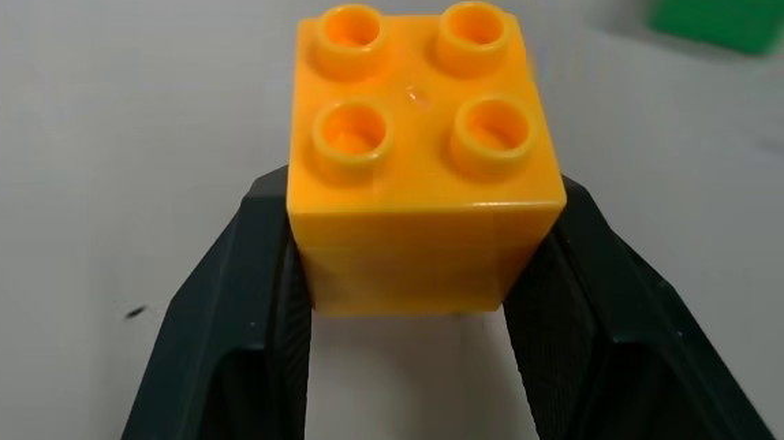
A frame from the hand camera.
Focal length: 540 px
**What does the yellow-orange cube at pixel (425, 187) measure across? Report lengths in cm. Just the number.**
3.4

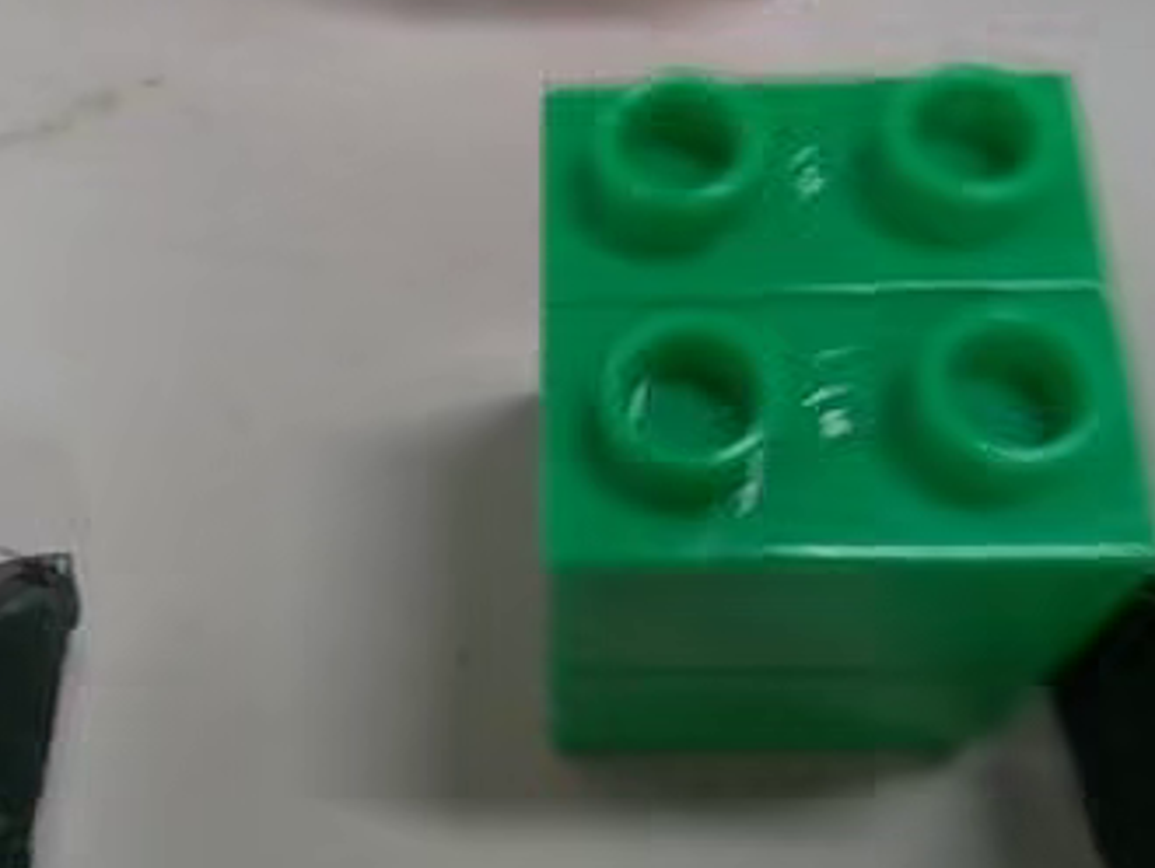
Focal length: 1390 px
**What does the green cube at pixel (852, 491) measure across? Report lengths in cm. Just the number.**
3.2

